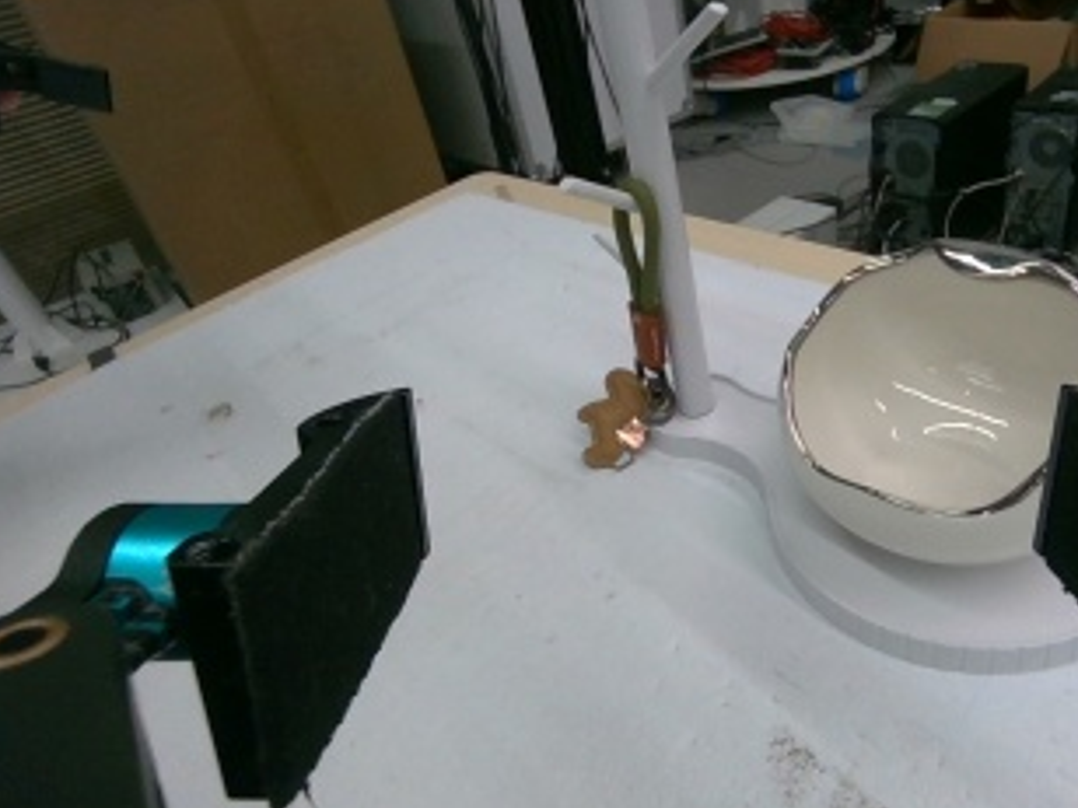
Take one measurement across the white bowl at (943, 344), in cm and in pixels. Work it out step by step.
True size ≈ 12.8 cm
Edge pixels: (856, 534), (1025, 256)
Apparent size = √((1025 - 856)² + (534 - 256)²) = 325 px
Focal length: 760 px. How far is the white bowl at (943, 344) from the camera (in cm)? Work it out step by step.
Depth = focal length · true size / apparent size = 760 · 12.8 / 325 = 29.9 cm
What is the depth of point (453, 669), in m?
0.328
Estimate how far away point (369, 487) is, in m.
0.084
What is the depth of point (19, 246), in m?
2.206
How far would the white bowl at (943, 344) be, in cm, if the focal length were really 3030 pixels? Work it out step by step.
Depth = focal length · true size / apparent size = 3030 · 12.8 / 325 = 119.3 cm
